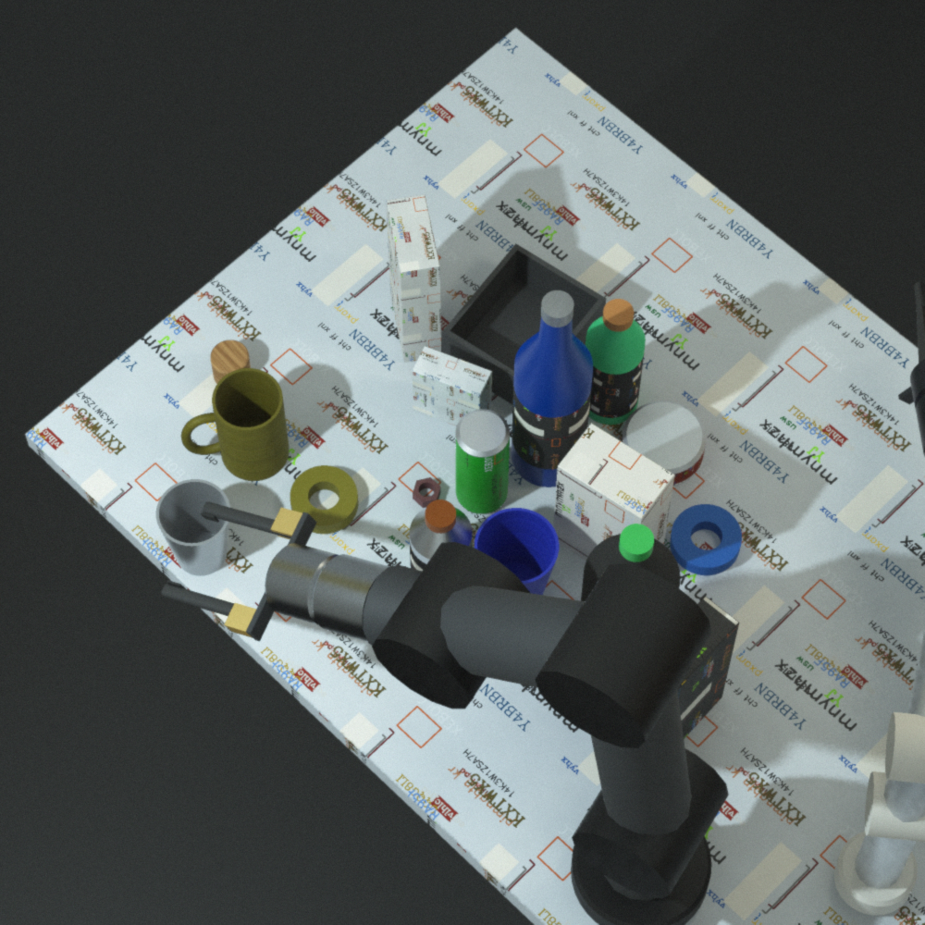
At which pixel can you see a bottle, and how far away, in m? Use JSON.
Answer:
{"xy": [549, 393], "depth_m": 2.511}

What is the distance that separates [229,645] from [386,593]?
1.137 meters

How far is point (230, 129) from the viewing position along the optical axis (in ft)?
12.379

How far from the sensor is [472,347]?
2687 millimetres

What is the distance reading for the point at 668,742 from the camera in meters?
2.164

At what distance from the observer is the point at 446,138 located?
9.441 feet

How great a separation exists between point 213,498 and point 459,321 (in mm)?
322

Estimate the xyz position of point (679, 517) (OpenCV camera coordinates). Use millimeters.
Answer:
(218, 55, 2644)

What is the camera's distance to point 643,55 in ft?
12.573

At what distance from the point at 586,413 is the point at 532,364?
0.110m

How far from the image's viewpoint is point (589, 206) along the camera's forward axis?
9.308 feet

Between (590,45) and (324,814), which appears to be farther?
(590,45)

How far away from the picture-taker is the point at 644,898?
2.440 m

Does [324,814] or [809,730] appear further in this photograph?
[324,814]

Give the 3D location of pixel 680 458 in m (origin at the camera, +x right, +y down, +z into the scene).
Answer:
(0.220, -0.004, 2.657)

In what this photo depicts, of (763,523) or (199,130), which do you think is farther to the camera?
(199,130)

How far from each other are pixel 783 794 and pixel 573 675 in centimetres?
56.6

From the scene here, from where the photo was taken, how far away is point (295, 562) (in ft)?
7.741
